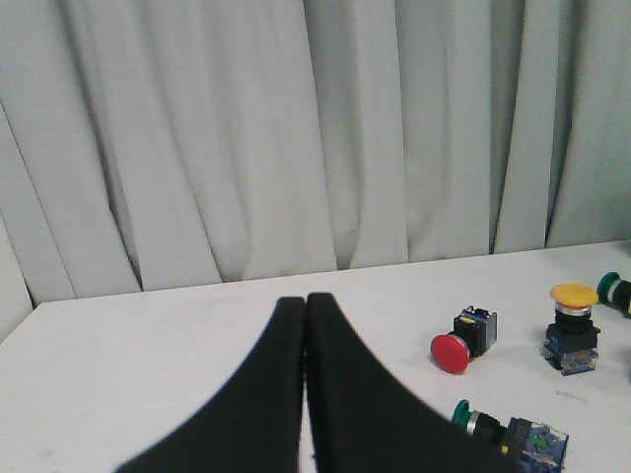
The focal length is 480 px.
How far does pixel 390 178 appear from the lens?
2.075 feet

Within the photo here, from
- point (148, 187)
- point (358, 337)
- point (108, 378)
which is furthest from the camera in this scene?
point (148, 187)

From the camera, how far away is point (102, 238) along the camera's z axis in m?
0.64

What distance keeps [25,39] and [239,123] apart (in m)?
0.25

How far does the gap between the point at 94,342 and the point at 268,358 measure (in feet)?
1.86

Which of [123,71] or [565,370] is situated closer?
[565,370]

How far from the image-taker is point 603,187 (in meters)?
0.66

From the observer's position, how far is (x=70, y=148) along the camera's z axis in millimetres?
595

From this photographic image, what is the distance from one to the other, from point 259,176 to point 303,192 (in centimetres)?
6.0

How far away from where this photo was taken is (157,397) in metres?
0.47

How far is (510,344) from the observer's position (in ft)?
1.64

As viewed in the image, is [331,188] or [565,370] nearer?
[565,370]

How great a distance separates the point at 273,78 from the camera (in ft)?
1.91

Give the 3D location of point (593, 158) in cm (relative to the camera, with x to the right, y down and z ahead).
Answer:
(36.7, -7.5, 64.6)

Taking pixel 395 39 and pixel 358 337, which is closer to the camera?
pixel 358 337

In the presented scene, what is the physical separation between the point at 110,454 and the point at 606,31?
69.3cm

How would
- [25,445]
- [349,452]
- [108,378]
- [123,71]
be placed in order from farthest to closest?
1. [123,71]
2. [108,378]
3. [25,445]
4. [349,452]

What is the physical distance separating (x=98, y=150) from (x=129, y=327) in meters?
0.23

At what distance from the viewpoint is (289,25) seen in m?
0.56

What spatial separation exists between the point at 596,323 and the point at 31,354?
2.083 feet

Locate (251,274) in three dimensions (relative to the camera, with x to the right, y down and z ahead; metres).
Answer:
(-0.091, 0.085, 0.687)

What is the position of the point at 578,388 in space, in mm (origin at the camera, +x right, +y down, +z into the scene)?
(231, 153, 429)

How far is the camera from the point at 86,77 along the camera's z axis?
583 millimetres
